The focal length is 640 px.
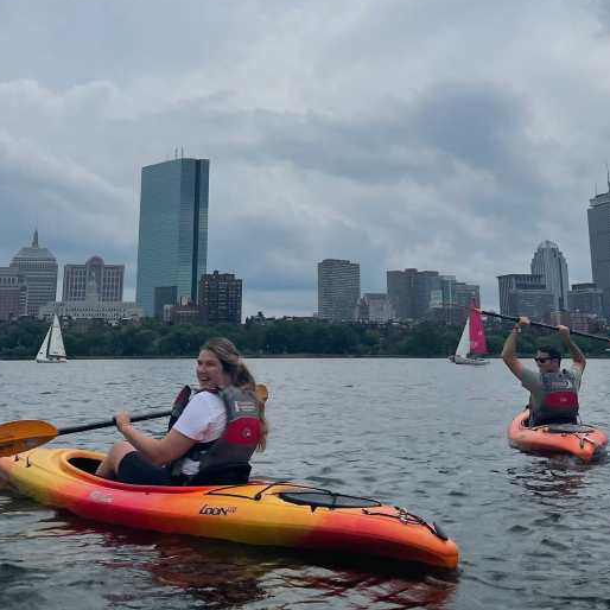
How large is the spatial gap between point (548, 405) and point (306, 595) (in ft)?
26.0

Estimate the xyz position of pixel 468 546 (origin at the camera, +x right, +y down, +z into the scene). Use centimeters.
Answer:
(152, 226, 588)

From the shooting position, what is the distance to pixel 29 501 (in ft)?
26.1

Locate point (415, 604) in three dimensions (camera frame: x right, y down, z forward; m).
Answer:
(0.77, 2.10, 4.39)

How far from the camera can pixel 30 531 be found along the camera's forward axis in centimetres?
656

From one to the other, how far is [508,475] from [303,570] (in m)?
5.40

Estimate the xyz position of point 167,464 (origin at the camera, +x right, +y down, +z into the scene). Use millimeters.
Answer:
(-1408, 1647, 6513)

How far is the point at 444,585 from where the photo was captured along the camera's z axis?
15.6 ft

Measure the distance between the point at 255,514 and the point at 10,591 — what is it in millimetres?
2033

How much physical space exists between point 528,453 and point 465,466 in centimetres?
164

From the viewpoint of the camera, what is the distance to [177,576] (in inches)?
201

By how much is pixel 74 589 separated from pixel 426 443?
389 inches

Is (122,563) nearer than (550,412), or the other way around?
(122,563)

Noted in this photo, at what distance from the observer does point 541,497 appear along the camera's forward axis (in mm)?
7942

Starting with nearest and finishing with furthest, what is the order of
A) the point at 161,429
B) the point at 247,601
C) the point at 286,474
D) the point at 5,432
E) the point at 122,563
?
the point at 247,601, the point at 122,563, the point at 5,432, the point at 286,474, the point at 161,429

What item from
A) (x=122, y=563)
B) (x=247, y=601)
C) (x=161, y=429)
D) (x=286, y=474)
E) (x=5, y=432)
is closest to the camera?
(x=247, y=601)

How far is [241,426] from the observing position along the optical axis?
20.0ft

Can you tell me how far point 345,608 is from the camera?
4.34 meters

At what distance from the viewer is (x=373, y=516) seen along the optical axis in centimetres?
526

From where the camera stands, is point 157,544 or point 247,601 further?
point 157,544

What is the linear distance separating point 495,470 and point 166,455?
6048 millimetres

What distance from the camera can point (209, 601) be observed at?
4547 millimetres

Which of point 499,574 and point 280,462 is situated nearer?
point 499,574
